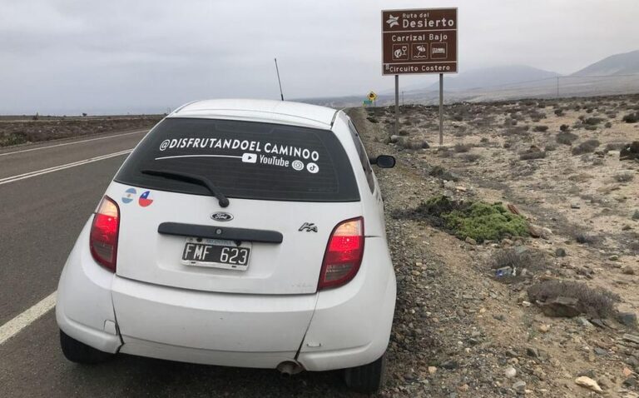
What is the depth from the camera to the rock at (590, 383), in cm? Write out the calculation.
Edge pixels: (574, 379), (602, 391)
Actual size parallel to the image plane ≈ 19.3 cm
Apparent size = √((602 - 574)² + (391 - 379)²) = 30 px
Focal length ≈ 490 px
Depth = focal length × actual size / apparent size = 490 × 19.3 / 30 = 315.2 cm
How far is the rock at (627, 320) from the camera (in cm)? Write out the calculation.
Edge pixels: (616, 318), (638, 320)
Actual size parallel to the image plane ≈ 18.7 cm
Apparent size = √((638 - 616)² + (320 - 318)²) = 22 px
Depth = focal length × actual size / apparent size = 490 × 18.7 / 22 = 416.5 cm
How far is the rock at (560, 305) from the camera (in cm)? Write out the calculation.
Edge pixels: (539, 306), (581, 307)
Actual size parallel to the image plane ≈ 34.6 cm
Apparent size = √((581 - 539)² + (307 - 306)²) = 42 px
Depth = focal length × actual size / apparent size = 490 × 34.6 / 42 = 403.7 cm
